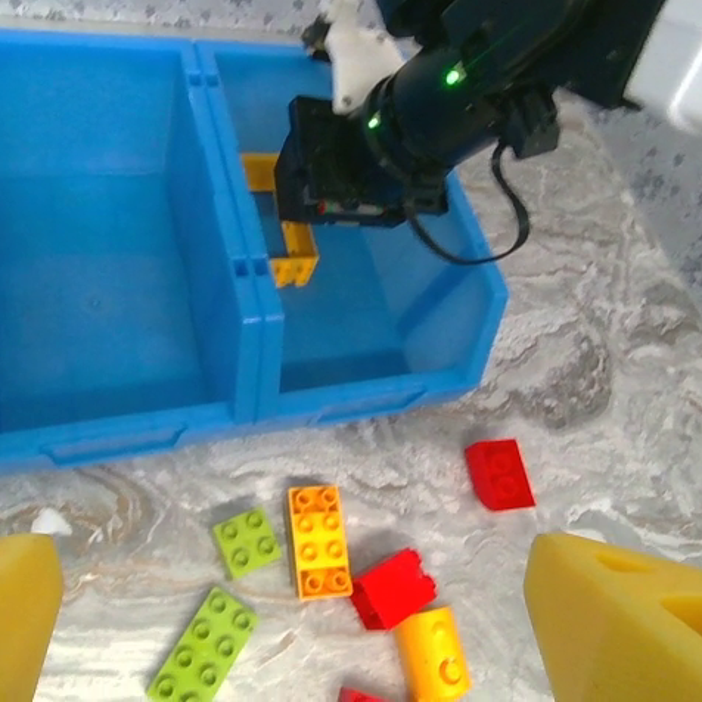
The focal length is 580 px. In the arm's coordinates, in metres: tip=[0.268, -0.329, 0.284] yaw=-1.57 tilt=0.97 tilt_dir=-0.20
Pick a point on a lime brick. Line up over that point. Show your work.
Lime brick: pixel (248, 540)
Going straight down, the gripper lands at: (160, 631)
Error right in the picture ≈ 0.044 m
Error up in the picture ≈ 0.048 m
Picture right, in the arm's axes = (cos(yaw), sin(yaw)) = (cos(-1.57), sin(-1.57)) = (0.001, -1.000)
Picture up, in the arm's axes = (-sin(yaw), cos(yaw)) = (1.000, 0.001)
Move = error right * picture right + error up * picture up = 0.044 * (0.001, -1.000) + 0.048 * (1.000, 0.001) = (0.048, -0.044) m
Target = tip + move = (0.268, -0.329) + (0.048, -0.044) = (0.316, -0.373) m
Distance to move = sqrt(0.048^2 + (-0.044)^2) = 0.065 m
Lined up already (within 0.02 m)? 0.065 >= 0.02, so no
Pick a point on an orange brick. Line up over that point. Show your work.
Orange brick: pixel (319, 540)
Going straight down, the gripper lands at: (160, 631)
Error right in the picture ≈ 0.086 m
Error up in the picture ≈ 0.050 m
Picture right, in the arm's axes = (cos(yaw), sin(yaw)) = (cos(-1.57), sin(-1.57)) = (0.001, -1.000)
Picture up, in the arm's axes = (-sin(yaw), cos(yaw)) = (1.000, 0.001)
Move = error right * picture right + error up * picture up = 0.086 * (0.001, -1.000) + 0.050 * (1.000, 0.001) = (0.050, -0.086) m
Target = tip + move = (0.268, -0.329) + (0.050, -0.086) = (0.318, -0.415) m
Distance to move = sqrt(0.050^2 + (-0.086)^2) = 0.099 m
Lined up already (within 0.02 m)? 0.099 >= 0.02, so no
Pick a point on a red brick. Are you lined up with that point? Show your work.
Red brick: pixel (395, 584)
Going straight down, the gripper lands at: (160, 631)
Error right in the picture ≈ 0.128 m
Error up in the picture ≈ 0.025 m
Picture right, in the arm's axes = (cos(yaw), sin(yaw)) = (cos(-1.57), sin(-1.57)) = (0.001, -1.000)
Picture up, in the arm's axes = (-sin(yaw), cos(yaw)) = (1.000, 0.001)
Move = error right * picture right + error up * picture up = 0.128 * (0.001, -1.000) + 0.025 * (1.000, 0.001) = (0.025, -0.128) m
Target = tip + move = (0.268, -0.329) + (0.025, -0.128) = (0.293, -0.457) m
Distance to move = sqrt(0.025^2 + (-0.128)^2) = 0.130 m
Lined up (within 0.02 m)? 0.130 >= 0.02, so no
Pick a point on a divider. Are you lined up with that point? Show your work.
Divider: pixel (248, 275)
Going straight down, the gripper lands at: (160, 631)
Error right in the picture ≈ 0.018 m
Error up in the picture ≈ 0.161 m
Picture right, in the arm's axes = (cos(yaw), sin(yaw)) = (cos(-1.57), sin(-1.57)) = (0.001, -1.000)
Picture up, in the arm's axes = (-sin(yaw), cos(yaw)) = (1.000, 0.001)
Move = error right * picture right + error up * picture up = 0.018 * (0.001, -1.000) + 0.161 * (1.000, 0.001) = (0.161, -0.018) m
Target = tip + move = (0.268, -0.329) + (0.161, -0.018) = (0.429, -0.347) m
Distance to move = sqrt(0.161^2 + (-0.018)^2) = 0.162 m
Lined up (within 0.02 m)? 0.162 >= 0.02, so no
